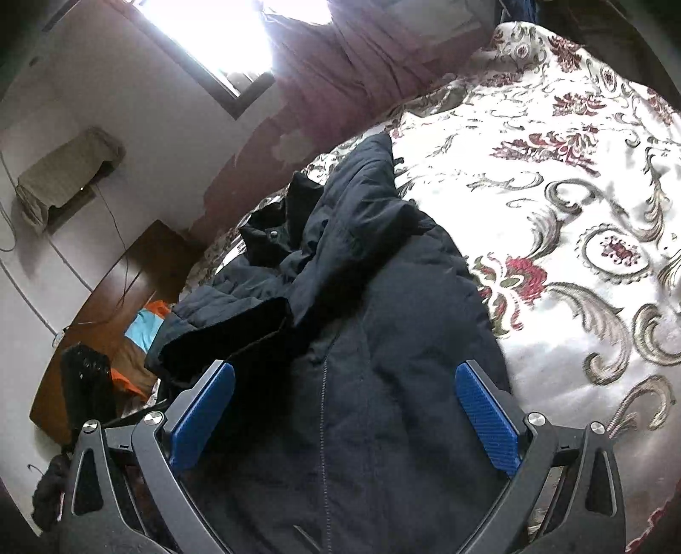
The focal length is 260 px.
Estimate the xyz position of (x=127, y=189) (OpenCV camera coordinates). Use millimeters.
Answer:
(-1421, -649, 1205)

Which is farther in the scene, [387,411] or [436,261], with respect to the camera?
[436,261]

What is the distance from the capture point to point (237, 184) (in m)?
1.254

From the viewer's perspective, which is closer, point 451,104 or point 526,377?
point 526,377

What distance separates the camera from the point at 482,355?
0.105 meters

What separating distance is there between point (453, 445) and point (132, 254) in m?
1.643

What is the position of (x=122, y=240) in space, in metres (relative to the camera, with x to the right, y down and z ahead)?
(-1.282, -0.278, 1.113)

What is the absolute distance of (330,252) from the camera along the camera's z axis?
0.205 m

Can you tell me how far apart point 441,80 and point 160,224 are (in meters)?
1.712

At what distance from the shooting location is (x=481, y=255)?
154 millimetres

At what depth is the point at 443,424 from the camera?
9.5 centimetres

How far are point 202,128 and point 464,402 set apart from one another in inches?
58.68

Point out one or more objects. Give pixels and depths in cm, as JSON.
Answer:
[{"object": "white floral cover", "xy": [553, 170], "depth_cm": 15.5}, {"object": "wooden board", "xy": [127, 281], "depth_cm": 105.1}]

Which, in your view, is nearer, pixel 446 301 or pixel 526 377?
pixel 526 377

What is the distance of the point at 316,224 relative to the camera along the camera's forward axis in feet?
1.016

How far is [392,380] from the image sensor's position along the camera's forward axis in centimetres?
12.6

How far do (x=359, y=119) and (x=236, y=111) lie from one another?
602 mm

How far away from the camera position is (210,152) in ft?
3.696
